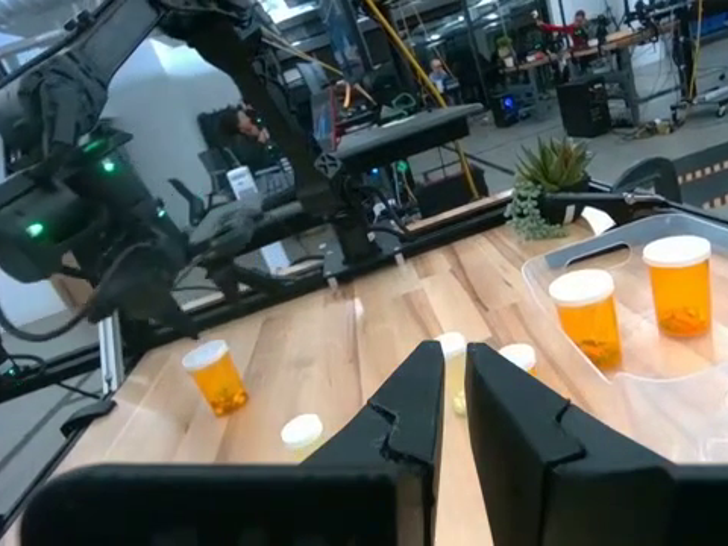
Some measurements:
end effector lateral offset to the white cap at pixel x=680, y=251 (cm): right: 19.2
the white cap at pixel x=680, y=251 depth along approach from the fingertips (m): 0.258
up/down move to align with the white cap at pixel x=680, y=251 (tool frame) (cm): down: 5.7
